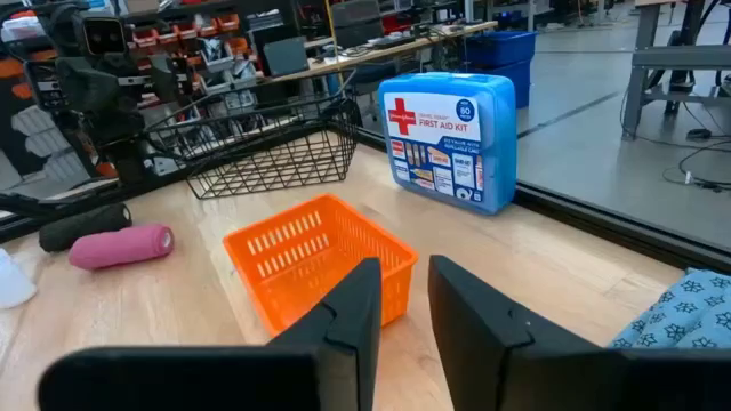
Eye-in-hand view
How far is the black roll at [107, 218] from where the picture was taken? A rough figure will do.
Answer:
Around 20 inches
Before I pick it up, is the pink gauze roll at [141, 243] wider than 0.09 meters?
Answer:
Nope
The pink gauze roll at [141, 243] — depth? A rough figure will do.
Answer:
Around 17 inches
